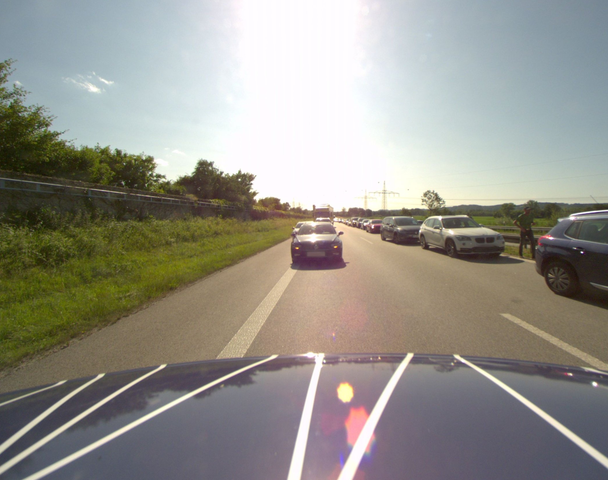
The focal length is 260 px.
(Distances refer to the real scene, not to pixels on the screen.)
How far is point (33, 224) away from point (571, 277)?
13.2 metres

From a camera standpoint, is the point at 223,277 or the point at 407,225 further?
the point at 407,225

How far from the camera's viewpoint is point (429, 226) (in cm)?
1164

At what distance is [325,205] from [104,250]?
3494 centimetres

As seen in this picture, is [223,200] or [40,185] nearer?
[40,185]

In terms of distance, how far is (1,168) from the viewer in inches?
338

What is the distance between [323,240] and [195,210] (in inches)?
470

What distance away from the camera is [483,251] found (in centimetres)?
850

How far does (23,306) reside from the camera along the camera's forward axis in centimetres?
587

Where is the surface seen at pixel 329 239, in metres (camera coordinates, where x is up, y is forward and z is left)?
(0.03, 9.53, -0.97)

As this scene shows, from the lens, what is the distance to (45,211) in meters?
8.65

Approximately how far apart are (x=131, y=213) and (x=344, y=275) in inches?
401

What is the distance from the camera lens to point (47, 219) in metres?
8.53

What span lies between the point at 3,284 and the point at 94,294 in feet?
5.28

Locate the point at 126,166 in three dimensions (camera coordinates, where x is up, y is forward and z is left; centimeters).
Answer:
(384, 1398, 905)

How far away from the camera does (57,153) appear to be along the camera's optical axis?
959 cm

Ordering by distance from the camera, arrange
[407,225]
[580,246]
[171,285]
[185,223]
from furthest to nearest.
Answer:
[407,225], [185,223], [171,285], [580,246]

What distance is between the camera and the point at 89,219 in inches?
395

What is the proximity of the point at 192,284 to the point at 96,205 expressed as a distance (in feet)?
20.5

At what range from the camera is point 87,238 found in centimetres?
918

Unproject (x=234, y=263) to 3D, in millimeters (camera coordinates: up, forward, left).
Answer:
(-895, 10782, 2715)

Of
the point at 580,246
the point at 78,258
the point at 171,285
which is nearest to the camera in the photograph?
the point at 580,246

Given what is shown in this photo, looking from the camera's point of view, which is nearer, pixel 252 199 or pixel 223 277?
pixel 223 277
